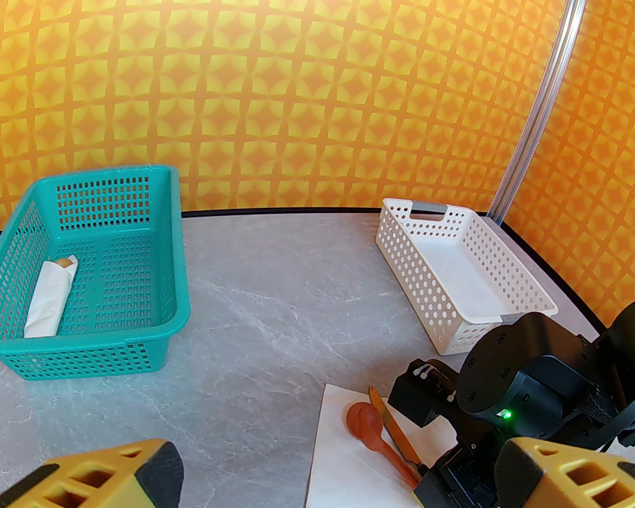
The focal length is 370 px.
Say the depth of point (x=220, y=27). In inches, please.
approx. 18.4 inches
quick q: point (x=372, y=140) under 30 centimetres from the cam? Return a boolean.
false
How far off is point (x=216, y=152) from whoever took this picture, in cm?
approx. 59.9 centimetres
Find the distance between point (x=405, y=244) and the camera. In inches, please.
approx. 21.6 inches
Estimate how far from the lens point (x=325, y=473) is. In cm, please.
approx. 31.0 centimetres
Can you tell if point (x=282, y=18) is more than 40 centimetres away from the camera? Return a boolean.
true
